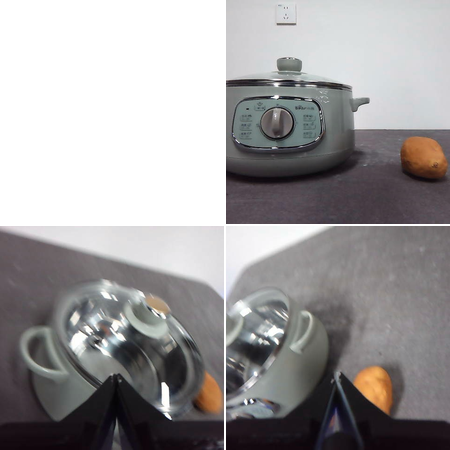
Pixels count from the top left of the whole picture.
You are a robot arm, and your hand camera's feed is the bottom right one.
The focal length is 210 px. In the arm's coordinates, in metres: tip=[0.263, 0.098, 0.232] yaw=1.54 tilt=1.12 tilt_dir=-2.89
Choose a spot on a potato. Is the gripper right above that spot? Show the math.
Potato: pixel (375, 387)
Where the gripper would land: (416, 447)
Error right in the image ≈ -0.030 m
Error up in the image ≈ 0.072 m
Image right, in the arm's axes = (cos(yaw), sin(yaw)) = (cos(1.54), sin(1.54)) = (0.031, 1.000)
Image up, in the arm's axes = (-sin(yaw), cos(yaw)) = (-1.000, 0.031)
Move = error right × image right + error up × image up = -0.030 × (0.031, 1.000) + 0.072 × (-1.000, 0.031) = (-0.073, -0.028) m
Target = tip + move = (0.263, 0.098) + (-0.073, -0.028) = (0.190, 0.070) m
Length of the move = √((-0.073)² + (-0.028)²) = 0.078 m
Lined up (within 0.02 m)? 0.078 ≥ 0.02, so no
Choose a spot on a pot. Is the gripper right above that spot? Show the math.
Pot: pixel (272, 361)
Where the gripper would land: (416, 447)
Error right in the image ≈ -0.159 m
Error up in the image ≈ 0.109 m
Image right, in the arm's axes = (cos(yaw), sin(yaw)) = (cos(1.54), sin(1.54)) = (0.031, 1.000)
Image up, in the arm's axes = (-sin(yaw), cos(yaw)) = (-1.000, 0.031)
Move = error right × image right + error up × image up = -0.159 × (0.031, 1.000) + 0.109 × (-1.000, 0.031) = (-0.114, -0.156) m
Target = tip + move = (0.263, 0.098) + (-0.114, -0.156) = (0.149, -0.058) m
Length of the move = √((-0.114)² + (-0.156)²) = 0.193 m
Lined up (within 0.02 m)? 0.193 ≥ 0.02, so no
